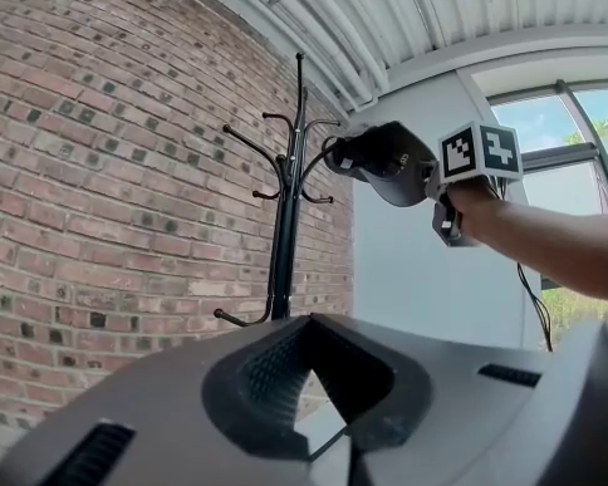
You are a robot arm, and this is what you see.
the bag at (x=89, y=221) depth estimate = bag not found
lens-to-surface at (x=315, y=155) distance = 44 in
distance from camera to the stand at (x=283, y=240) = 18 in
